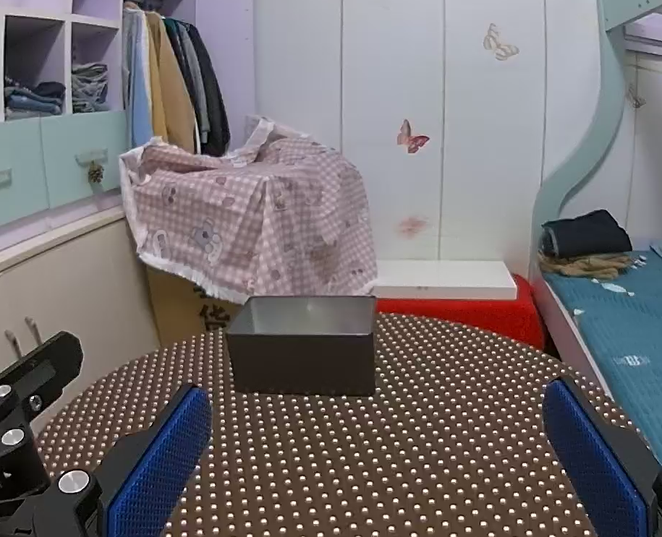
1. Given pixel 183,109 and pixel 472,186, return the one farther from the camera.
Pixel 472,186.
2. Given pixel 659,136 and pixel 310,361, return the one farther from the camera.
Pixel 659,136.
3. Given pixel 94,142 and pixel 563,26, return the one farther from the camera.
Pixel 563,26.
